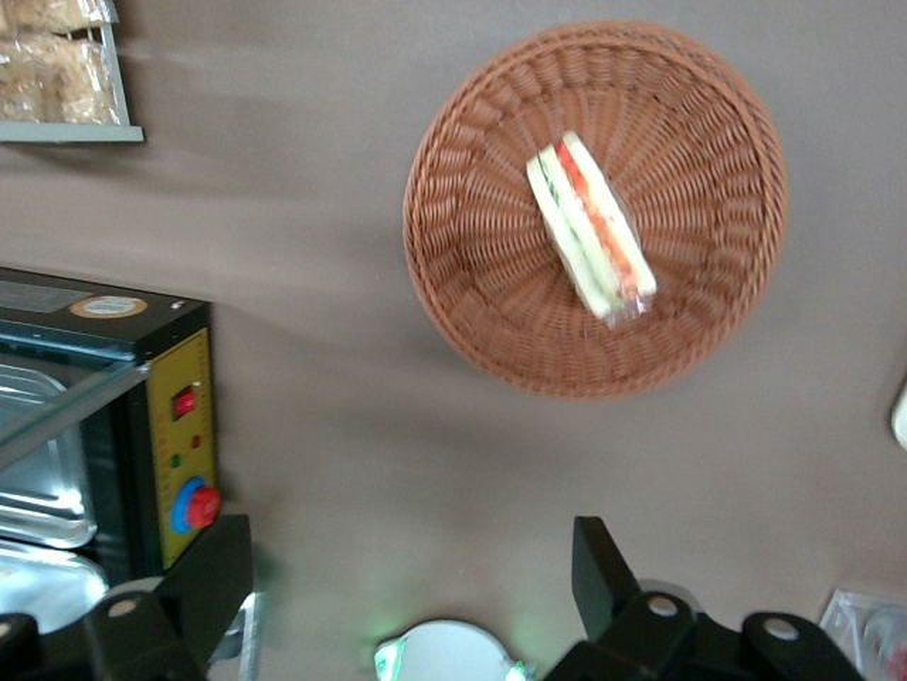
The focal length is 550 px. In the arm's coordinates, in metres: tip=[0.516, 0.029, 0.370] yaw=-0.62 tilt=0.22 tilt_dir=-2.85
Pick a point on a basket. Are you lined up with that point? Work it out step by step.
Basket: pixel (482, 304)
Spot straight below the gripper: (495, 273)
Error right in the image ≈ -0.010 m
Error up in the image ≈ -0.028 m
Image right, in the arm's axes = (cos(yaw), sin(yaw)) = (cos(-0.62), sin(-0.62)) = (0.814, -0.581)
Image up, in the arm's axes = (-sin(yaw), cos(yaw)) = (0.581, 0.814)
Move = error right * image right + error up * image up = -0.010 * (0.814, -0.581) + (-0.028) * (0.581, 0.814) = (-0.024, -0.017) m
Goal = tip + move = (0.516, 0.029) + (-0.024, -0.017) = (0.492, 0.012) m
Distance to move = sqrt((-0.024)^2 + (-0.017)^2) = 0.029 m
Lined up (within 0.02 m)? 0.029 >= 0.02, so no
